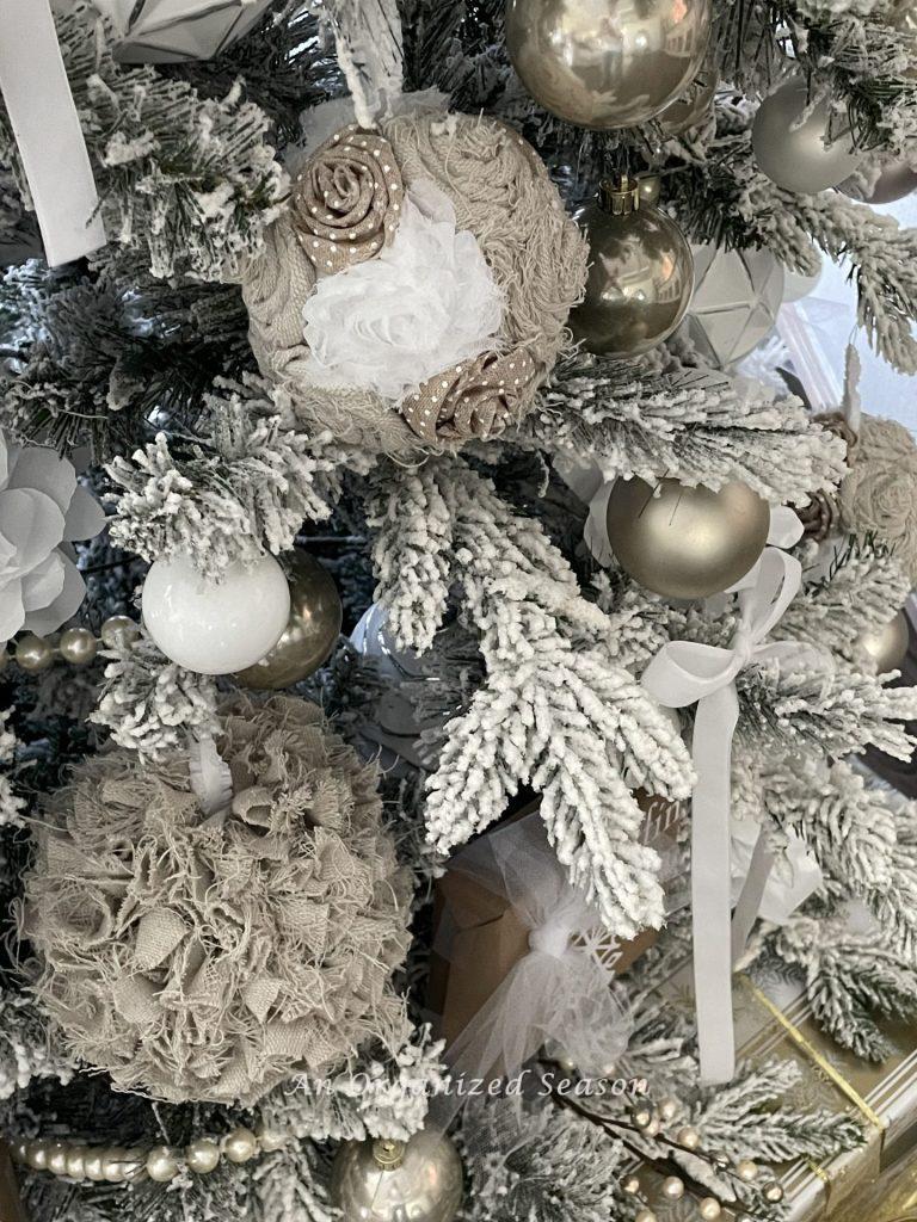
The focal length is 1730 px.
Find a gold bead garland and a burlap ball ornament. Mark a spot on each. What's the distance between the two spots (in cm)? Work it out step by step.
Gold bead garland: at (145, 1158), depth ≈ 63.6 cm
Burlap ball ornament: at (220, 913), depth ≈ 56.6 cm
Gap across the image ≈ 10.9 cm
Depth gap = 63.6 - 56.6 = 7.0 cm
Straight-line distance = √(gap across the image² + depth gap²) = √(10.9² + 7.0²) = 13.0 cm
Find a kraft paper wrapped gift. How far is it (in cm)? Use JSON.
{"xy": [509, 933], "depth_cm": 68.5}
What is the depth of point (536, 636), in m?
0.530
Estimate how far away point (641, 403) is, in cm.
51.8
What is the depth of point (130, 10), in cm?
47.5
